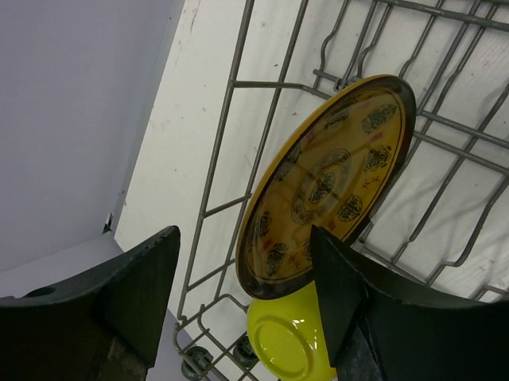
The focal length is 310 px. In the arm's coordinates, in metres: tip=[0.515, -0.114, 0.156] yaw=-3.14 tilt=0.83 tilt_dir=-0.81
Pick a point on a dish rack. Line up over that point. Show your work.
Dish rack: pixel (478, 20)
Where the gripper would land: (260, 234)
Gap right in the picture ≈ 0.071 m
Gap up in the picture ≈ 0.113 m
Picture right, in the arm's axes = (cos(yaw), sin(yaw)) = (cos(-3.14), sin(-3.14)) = (-1.000, -0.002)
Picture up, in the arm's axes = (-sin(yaw), cos(yaw)) = (0.002, -1.000)
Move = gap right · picture right + gap up · picture up = 0.071 · (-1.000, -0.002) + 0.113 · (0.002, -1.000) = (-0.071, -0.113) m
Target = tip + move = (0.515, -0.114) + (-0.071, -0.113) = (0.444, -0.227) m
Length of the move = √((-0.071)² + (-0.113)²) = 0.133 m
Lined up already (within 0.02 m)? 0.133 ≥ 0.02, so no
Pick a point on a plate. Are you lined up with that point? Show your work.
Plate: pixel (329, 174)
Where the gripper would land: (260, 234)
Gap right in the picture ≈ 0.012 m
Gap up in the picture ≈ 0.023 m
Picture right, in the arm's axes = (cos(yaw), sin(yaw)) = (cos(-3.14), sin(-3.14)) = (-1.000, -0.002)
Picture up, in the arm's axes = (-sin(yaw), cos(yaw)) = (0.002, -1.000)
Move = gap right · picture right + gap up · picture up = 0.012 · (-1.000, -0.002) + 0.023 · (0.002, -1.000) = (-0.012, -0.023) m
Target = tip + move = (0.515, -0.114) + (-0.012, -0.023) = (0.503, -0.137) m
Length of the move = √((-0.012)² + (-0.023)²) = 0.026 m
Lined up (within 0.02 m)? 0.026 ≥ 0.02, so no
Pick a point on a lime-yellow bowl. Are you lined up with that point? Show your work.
Lime-yellow bowl: pixel (285, 332)
Where the gripper would land: (260, 234)
Gap right in the picture ≈ -0.022 m, ignoring height (the point only appears right of the landing spot because of the viewpoint)
Gap up in the picture ≈ -0.120 m
Picture right, in the arm's axes = (cos(yaw), sin(yaw)) = (cos(-3.14), sin(-3.14)) = (-1.000, -0.002)
Picture up, in the arm's axes = (-sin(yaw), cos(yaw)) = (0.002, -1.000)
Move = gap right · picture right + gap up · picture up = -0.022 · (-1.000, -0.002) + (-0.120) · (0.002, -1.000) = (0.022, 0.120) m
Target = tip + move = (0.515, -0.114) + (0.022, 0.120) = (0.537, 0.006) m
Length of the move = √(0.022² + 0.120²) = 0.122 m
Lined up (within 0.02 m)? 0.122 ≥ 0.02, so no
